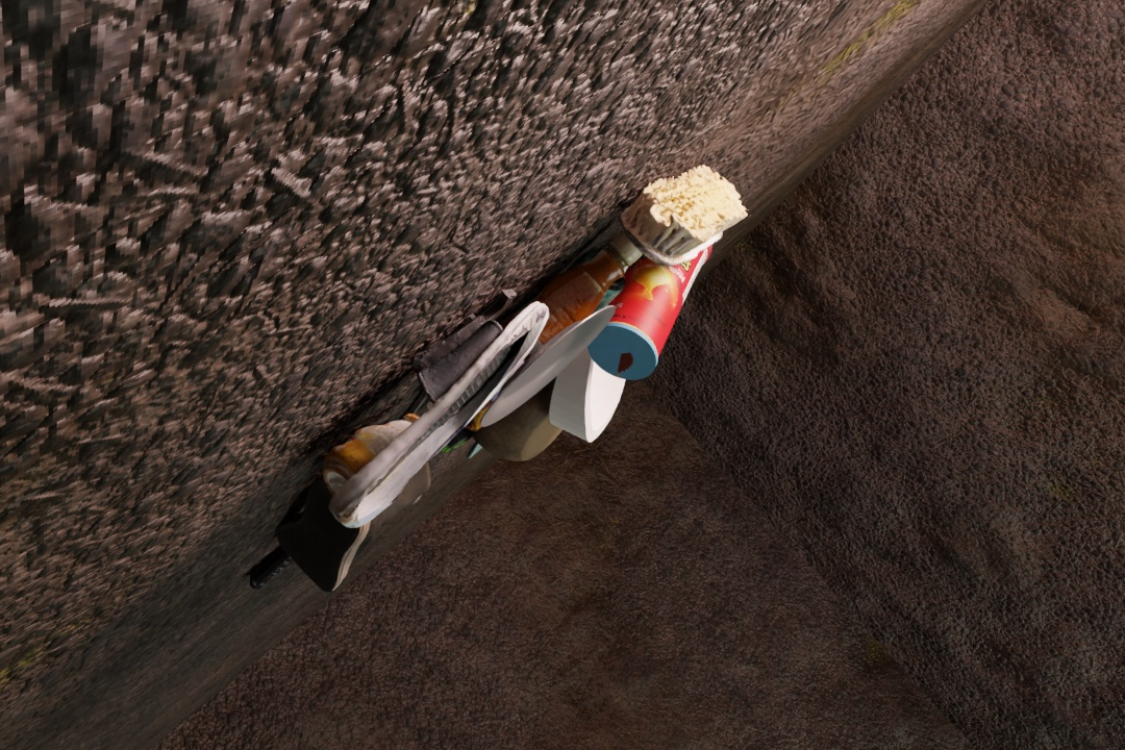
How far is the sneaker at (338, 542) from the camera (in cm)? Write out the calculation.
Edges: (426, 464), (316, 585)
Actual span across the view: about 17.8 cm
Span in the image = sqrt((426 - 316)^2 + (585 - 464)^2) = 164 px
Focal length: about 960 px
Distance from the camera = focal length * actual span / span in the image = 960 * 17.8 / 164 = 104.2 cm
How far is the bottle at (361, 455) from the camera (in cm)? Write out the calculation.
Edges: (329, 490), (415, 414)
Actual span across the view: about 10.9 cm
Span in the image = sqrt((415 - 329)^2 + (490 - 414)^2) = 115 px
Distance from the camera = focal length * actual span / span in the image = 960 * 10.9 / 115 = 91.0 cm
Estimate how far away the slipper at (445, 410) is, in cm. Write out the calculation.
Edges: (336, 520), (549, 313)
Actual span across the view: about 26.0 cm
Span in the image = sqrt((549 - 336)^2 + (520 - 313)^2) = 297 px
Distance from the camera = focal length * actual span / span in the image = 960 * 26.0 / 297 = 84.0 cm
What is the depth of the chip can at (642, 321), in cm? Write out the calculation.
Edges: (704, 248), (641, 379)
Actual span across the view: about 17.0 cm
Span in the image = sqrt((704 - 641)^2 + (379 - 248)^2) = 145 px
Distance from the camera = focal length * actual span / span in the image = 960 * 17.0 / 145 = 112.6 cm
